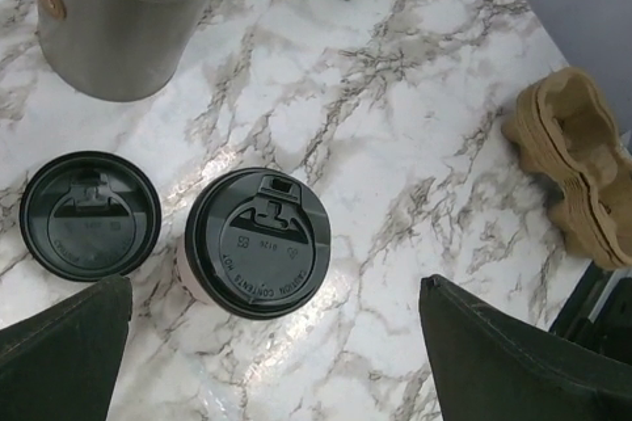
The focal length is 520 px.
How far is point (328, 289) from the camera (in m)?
0.44
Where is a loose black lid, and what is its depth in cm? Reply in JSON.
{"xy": [88, 215], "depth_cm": 36.2}
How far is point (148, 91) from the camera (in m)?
0.40
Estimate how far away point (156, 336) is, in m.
0.37
